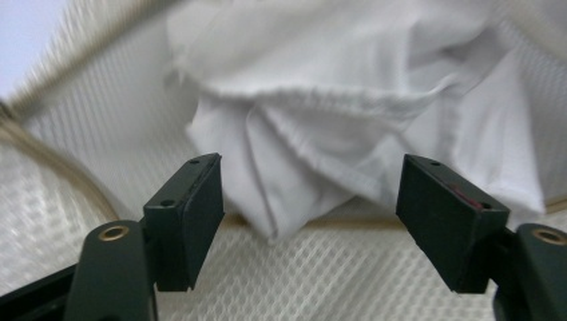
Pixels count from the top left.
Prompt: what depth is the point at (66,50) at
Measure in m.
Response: 0.17 meters

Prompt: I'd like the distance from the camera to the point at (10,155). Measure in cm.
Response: 13 centimeters

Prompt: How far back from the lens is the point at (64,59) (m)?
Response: 0.17 meters

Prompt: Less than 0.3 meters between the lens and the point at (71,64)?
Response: yes

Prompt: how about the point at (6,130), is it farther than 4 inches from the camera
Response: yes

